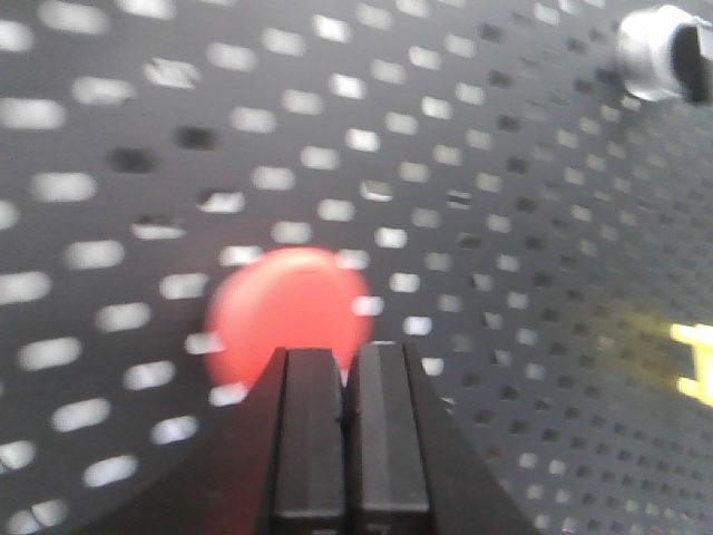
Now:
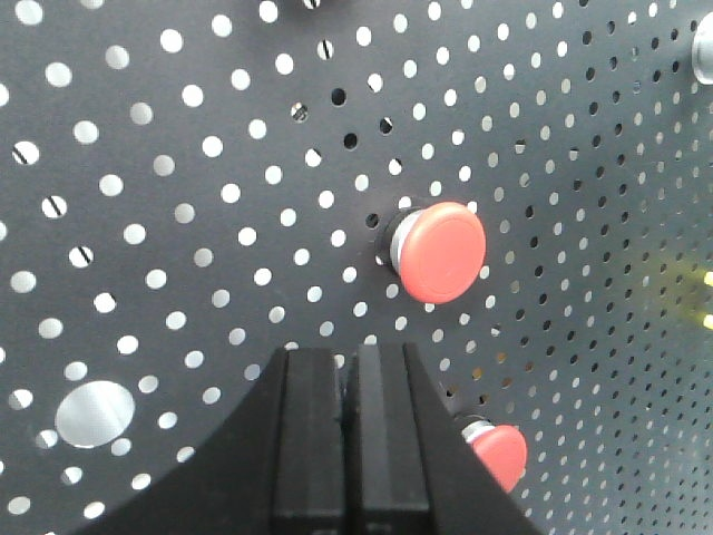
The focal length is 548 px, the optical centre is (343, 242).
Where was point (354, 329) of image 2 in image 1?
hidden
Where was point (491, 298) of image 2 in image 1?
hidden
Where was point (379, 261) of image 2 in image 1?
hidden
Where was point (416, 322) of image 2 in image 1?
hidden
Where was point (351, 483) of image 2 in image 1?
on the gripper
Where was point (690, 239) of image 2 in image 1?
[648, 286]
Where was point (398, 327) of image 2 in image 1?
hidden
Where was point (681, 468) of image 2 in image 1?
out of view
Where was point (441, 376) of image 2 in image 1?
hidden
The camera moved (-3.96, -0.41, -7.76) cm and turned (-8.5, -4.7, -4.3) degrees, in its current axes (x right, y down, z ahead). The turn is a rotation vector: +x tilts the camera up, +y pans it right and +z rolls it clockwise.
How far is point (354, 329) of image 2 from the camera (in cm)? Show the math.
In image 1: hidden, so can't triangulate
Depth by eye ≈ 23.0 cm
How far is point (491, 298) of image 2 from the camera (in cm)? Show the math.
In image 1: hidden, so can't triangulate
Depth by eye ≈ 26.9 cm
